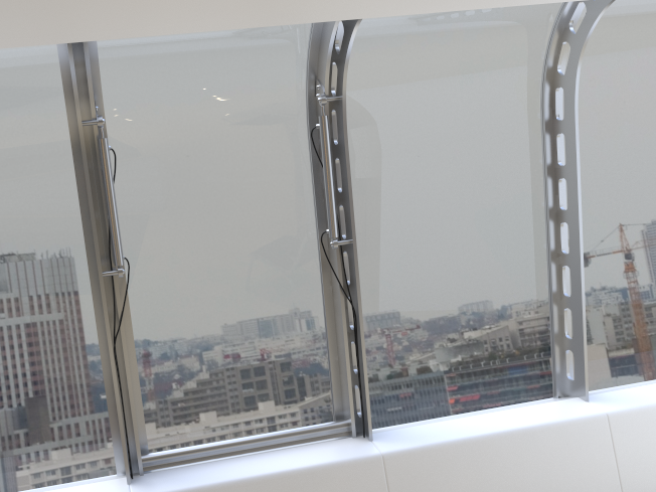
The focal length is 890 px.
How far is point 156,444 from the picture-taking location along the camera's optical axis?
5.64m

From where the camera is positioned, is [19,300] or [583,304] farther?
[583,304]

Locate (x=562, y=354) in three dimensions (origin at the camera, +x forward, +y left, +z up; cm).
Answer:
(631, -164, -76)

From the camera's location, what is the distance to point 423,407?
20.1 ft

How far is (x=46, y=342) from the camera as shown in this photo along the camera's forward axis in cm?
537

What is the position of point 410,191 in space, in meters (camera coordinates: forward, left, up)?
(5.89, -0.53, 0.35)

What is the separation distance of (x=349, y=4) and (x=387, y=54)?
1318 mm

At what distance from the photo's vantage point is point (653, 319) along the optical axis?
6508 millimetres

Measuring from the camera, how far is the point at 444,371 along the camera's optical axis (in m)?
6.12

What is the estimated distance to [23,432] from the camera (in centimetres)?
540

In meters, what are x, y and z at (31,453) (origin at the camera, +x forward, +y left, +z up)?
(5.43, 1.85, -1.29)

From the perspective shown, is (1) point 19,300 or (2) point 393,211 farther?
(2) point 393,211

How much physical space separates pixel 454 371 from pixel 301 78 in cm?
224

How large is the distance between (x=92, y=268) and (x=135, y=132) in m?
0.86

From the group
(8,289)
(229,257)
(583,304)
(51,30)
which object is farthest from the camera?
(583,304)

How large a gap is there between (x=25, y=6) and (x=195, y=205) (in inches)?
79.7

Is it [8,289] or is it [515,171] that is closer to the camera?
[8,289]

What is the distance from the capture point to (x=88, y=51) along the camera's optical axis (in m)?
4.71

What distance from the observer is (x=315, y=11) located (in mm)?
4309

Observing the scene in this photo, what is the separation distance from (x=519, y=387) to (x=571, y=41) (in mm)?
2345

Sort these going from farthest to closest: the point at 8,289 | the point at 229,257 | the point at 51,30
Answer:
1. the point at 229,257
2. the point at 8,289
3. the point at 51,30

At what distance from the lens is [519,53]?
19.2 feet

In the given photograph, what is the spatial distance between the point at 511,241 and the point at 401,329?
96cm
